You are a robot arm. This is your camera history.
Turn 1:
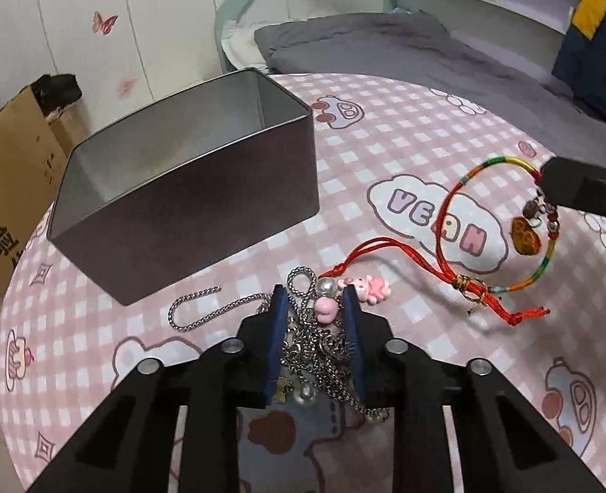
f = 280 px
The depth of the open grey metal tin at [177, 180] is 0.106 meters.
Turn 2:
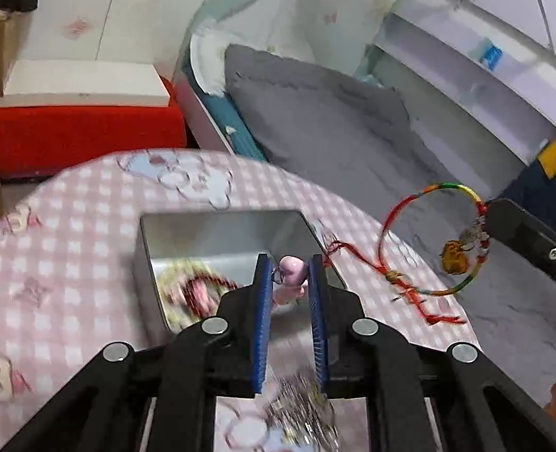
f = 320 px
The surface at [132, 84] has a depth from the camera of 1.027 meters.
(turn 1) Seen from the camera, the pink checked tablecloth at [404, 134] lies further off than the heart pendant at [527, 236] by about 0.125 meters.
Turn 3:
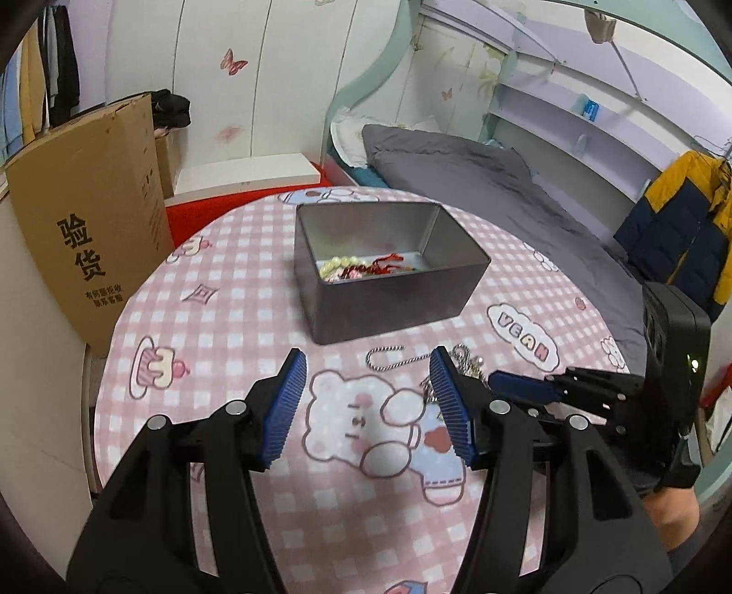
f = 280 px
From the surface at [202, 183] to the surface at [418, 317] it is 1.106 meters.
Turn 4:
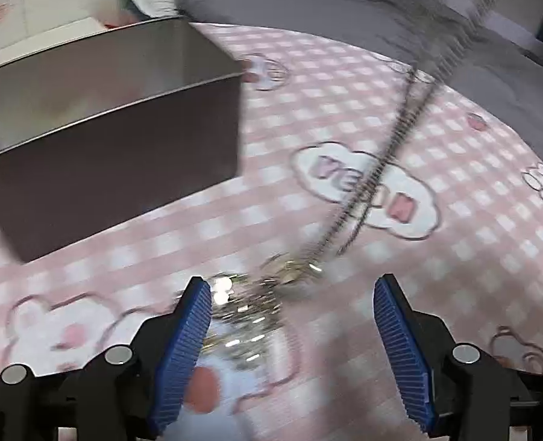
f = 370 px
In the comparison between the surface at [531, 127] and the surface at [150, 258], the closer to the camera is the surface at [150, 258].
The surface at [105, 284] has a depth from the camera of 0.162 meters.
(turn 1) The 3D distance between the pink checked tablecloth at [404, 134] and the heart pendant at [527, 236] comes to 0.154 meters.
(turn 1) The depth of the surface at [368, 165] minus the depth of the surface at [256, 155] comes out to 0.073 meters.
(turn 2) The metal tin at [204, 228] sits 0.256 meters from the camera.
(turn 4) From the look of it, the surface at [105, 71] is 0.209 meters from the camera.
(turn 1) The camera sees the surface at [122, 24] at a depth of 0.713 meters.
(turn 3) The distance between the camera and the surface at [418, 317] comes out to 0.229 meters.
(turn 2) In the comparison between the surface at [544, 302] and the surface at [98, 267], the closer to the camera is the surface at [98, 267].
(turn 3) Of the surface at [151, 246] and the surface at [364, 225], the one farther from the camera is the surface at [151, 246].
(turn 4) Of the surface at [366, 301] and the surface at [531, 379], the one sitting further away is the surface at [366, 301].
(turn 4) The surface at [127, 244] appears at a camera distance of 0.178 meters.
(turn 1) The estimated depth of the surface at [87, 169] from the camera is 0.148 meters.
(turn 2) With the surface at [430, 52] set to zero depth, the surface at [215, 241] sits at -1.203 meters.
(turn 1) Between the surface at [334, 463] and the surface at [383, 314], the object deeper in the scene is the surface at [383, 314].
